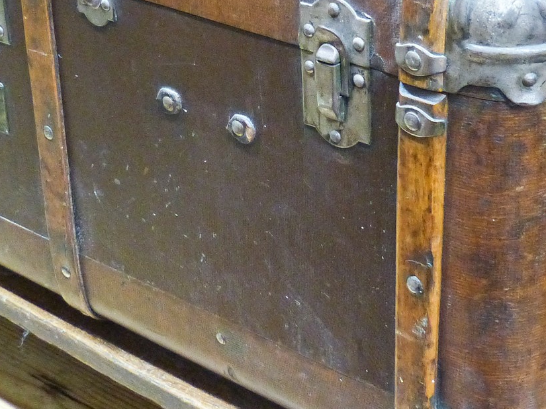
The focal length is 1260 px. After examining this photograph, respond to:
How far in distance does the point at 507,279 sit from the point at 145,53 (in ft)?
1.14

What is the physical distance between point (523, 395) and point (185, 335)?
12.8 inches

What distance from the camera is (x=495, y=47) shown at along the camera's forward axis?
0.81 meters

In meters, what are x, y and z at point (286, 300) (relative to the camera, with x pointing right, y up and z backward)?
(0.01, -0.08, -1.02)

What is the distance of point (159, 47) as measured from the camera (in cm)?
101

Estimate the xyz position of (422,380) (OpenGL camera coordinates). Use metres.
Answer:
(0.11, -0.13, -0.95)

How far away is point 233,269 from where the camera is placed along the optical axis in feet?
3.44

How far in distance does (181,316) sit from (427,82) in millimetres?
383

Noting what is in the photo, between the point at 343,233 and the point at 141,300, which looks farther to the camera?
the point at 141,300

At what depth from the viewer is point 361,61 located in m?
0.87

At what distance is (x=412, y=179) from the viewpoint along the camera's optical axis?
877 millimetres

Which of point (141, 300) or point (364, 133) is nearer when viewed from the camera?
point (364, 133)

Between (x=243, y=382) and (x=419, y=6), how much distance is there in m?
0.42

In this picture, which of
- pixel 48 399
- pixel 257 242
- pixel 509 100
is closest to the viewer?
pixel 509 100

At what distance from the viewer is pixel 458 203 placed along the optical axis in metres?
0.87

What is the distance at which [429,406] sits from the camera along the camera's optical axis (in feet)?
3.13

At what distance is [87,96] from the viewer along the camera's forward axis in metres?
1.09

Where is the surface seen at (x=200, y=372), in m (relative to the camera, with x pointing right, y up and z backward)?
(-0.07, -0.16, -1.18)

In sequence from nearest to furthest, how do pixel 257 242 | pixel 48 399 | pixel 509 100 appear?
1. pixel 509 100
2. pixel 257 242
3. pixel 48 399

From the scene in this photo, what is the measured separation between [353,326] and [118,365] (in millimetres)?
313

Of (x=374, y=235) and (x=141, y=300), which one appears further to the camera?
(x=141, y=300)

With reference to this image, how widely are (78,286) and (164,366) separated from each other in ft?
0.36

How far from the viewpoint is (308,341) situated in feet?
3.35
